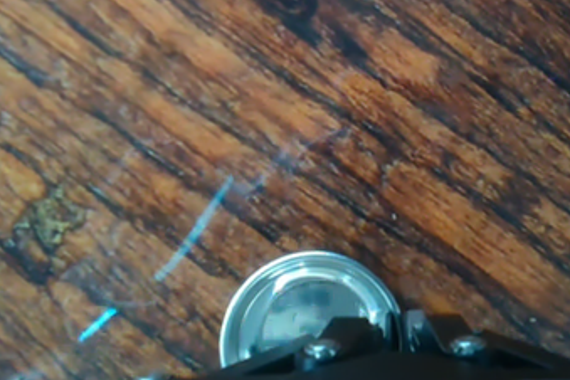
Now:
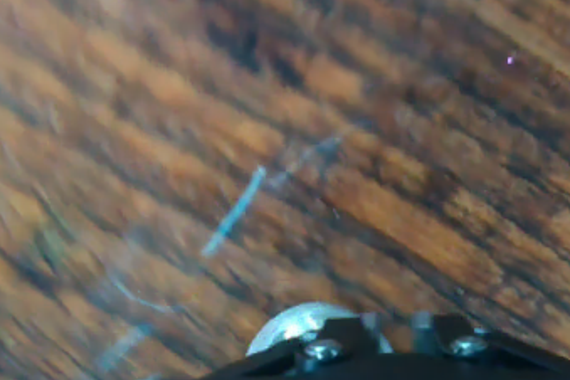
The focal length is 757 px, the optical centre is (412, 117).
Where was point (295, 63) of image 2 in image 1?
[359, 36]
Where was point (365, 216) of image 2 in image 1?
[428, 225]
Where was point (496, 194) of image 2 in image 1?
out of view
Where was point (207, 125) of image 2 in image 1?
[249, 102]
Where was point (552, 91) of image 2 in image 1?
out of view
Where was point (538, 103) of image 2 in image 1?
out of view
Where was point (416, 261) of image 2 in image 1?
[484, 284]
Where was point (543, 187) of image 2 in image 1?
out of view
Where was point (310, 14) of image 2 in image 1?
out of view
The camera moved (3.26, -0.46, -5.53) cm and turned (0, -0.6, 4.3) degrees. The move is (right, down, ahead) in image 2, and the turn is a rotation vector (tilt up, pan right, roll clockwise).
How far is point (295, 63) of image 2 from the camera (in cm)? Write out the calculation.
Match in image 1: (359, 36)
Lens distortion: small
With the camera's turn undone = (359, 36) rotated by (0, 0.6, -4.3) degrees = (361, 40)
Shift in x = 361 - 295 = 66 px
Pixels from centre = 361 - 412 = -51 px
Depth = (focal length * move right - pixels from centre * move ahead) / shift = (757 * 3.26 - (-51) * (-5.53)) / 66 = (2467.82 - 282.03) / 66 = 2185.79 / 66 = 33.1 cm
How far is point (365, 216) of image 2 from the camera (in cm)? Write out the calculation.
Match in image 1: (428, 225)
Lens distortion: small
With the camera's turn undone = (428, 225) rotated by (0, 0.6, -4.3) degrees = (444, 223)
Shift in x = 444 - 365 = 79 px
Pixels from centre = 444 - 412 = 32 px
Depth = (focal length * move right - pixels from centre * move ahead) / shift = (757 * 3.26 - 32 * (-5.53)) / 79 = (2467.82 - (-176.96)) / 79 = 2644.78 / 79 = 33.5 cm
